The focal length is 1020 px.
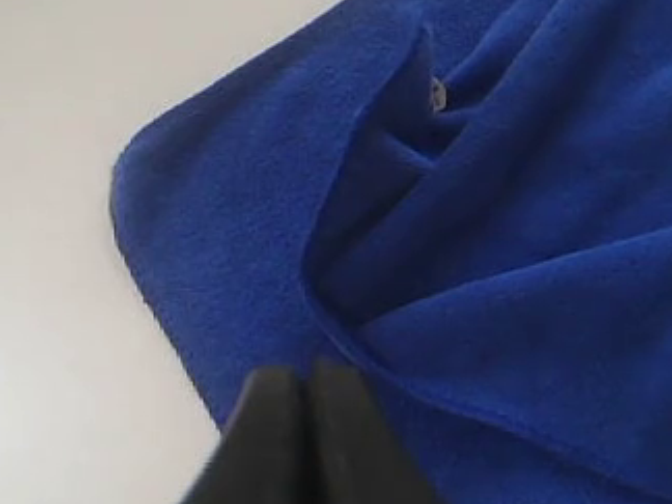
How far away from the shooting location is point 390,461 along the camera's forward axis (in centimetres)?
9.5

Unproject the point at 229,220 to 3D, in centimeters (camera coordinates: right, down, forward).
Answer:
(-4.2, -1.2, 39.7)

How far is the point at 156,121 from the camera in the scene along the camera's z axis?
0.425 m

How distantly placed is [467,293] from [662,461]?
0.077m

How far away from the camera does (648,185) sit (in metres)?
0.350

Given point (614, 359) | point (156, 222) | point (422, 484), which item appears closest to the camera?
point (422, 484)

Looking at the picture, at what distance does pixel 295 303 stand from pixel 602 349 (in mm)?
108

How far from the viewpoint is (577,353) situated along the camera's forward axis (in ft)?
1.087

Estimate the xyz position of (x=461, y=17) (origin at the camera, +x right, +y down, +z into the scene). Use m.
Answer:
(0.049, -0.092, 0.398)

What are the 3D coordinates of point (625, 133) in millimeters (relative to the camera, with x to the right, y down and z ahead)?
(100, -41, 355)

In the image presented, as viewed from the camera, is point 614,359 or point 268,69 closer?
point 614,359

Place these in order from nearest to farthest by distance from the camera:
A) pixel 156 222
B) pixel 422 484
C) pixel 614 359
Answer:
1. pixel 422 484
2. pixel 614 359
3. pixel 156 222

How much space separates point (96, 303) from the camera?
0.402 meters

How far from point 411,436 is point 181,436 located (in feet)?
0.281

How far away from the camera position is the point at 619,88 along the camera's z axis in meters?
0.364

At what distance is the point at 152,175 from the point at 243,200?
0.044 meters

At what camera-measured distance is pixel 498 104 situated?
1.191ft

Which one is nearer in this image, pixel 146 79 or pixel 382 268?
pixel 382 268

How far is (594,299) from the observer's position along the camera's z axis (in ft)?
1.087

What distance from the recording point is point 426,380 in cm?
34.3

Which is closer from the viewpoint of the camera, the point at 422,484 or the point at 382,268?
the point at 422,484

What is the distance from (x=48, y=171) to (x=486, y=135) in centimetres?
19.2

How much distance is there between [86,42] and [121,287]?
128 millimetres
